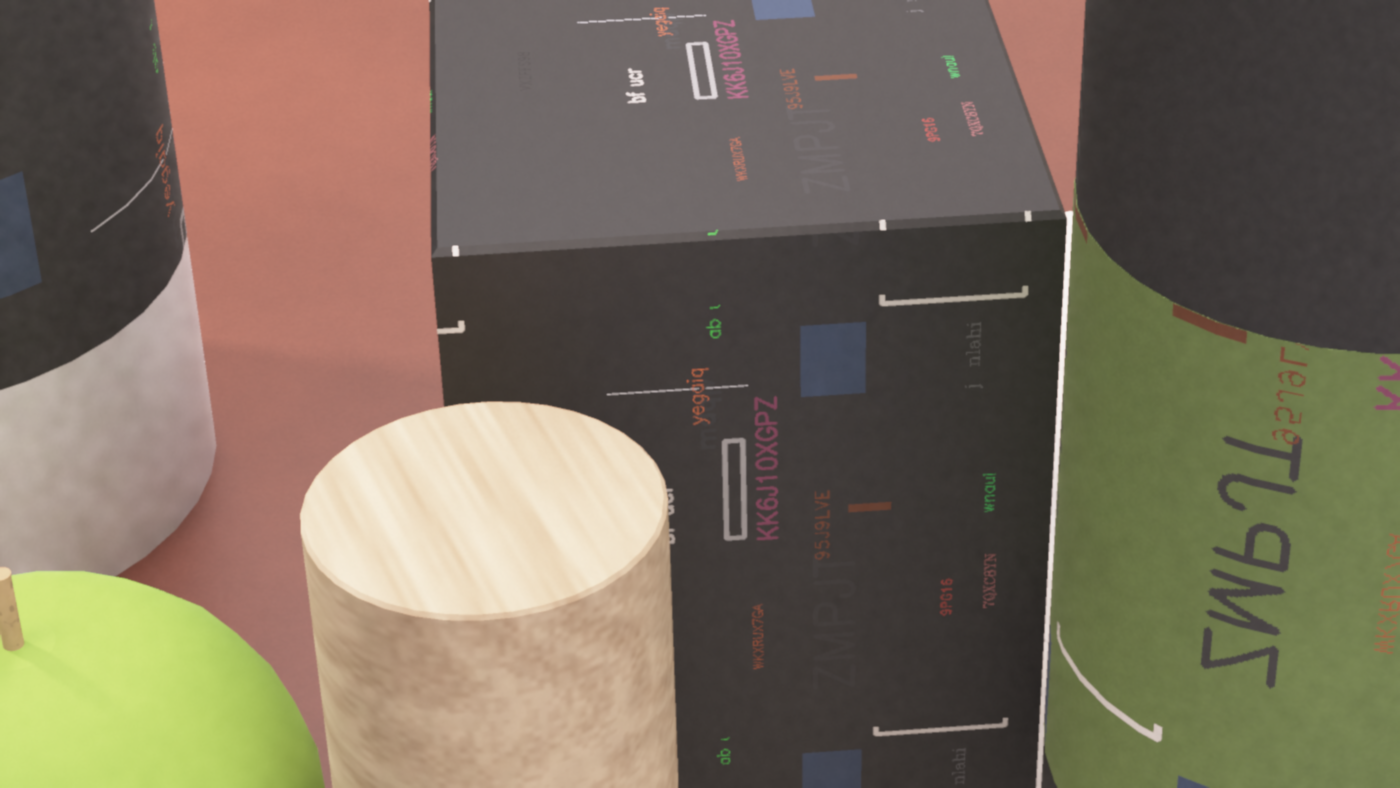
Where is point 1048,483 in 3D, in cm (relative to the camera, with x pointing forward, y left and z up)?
(35.9, -4.3, -1.1)

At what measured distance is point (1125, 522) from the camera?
30.8 centimetres

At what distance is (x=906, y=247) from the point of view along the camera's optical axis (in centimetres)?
33.8

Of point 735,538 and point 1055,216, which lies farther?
point 735,538

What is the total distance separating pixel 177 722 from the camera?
1.086 feet

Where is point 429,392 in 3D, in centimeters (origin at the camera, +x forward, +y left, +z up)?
(48.5, 4.5, 0.0)

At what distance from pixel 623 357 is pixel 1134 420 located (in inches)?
2.73

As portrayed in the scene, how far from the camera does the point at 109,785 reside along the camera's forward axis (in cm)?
32.3

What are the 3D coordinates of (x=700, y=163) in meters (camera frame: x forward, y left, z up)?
(0.349, 0.000, 0.028)

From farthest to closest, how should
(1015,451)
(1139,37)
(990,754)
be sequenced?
(990,754)
(1015,451)
(1139,37)

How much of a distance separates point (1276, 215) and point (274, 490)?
0.226 meters

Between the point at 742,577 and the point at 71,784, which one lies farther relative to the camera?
the point at 742,577

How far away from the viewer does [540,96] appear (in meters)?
0.364

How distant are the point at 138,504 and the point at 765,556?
125mm

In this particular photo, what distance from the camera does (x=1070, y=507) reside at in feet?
1.051

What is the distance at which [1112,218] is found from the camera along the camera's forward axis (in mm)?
293

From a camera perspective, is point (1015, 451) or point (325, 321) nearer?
point (1015, 451)

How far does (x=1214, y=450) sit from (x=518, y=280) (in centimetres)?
8.7

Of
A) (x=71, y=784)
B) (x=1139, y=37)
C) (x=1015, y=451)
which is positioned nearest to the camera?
(x=1139, y=37)

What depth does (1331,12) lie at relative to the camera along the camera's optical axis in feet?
0.875

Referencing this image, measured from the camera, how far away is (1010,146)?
0.351 m

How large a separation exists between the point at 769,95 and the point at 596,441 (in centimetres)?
6.3

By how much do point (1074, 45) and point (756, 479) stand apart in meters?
0.251
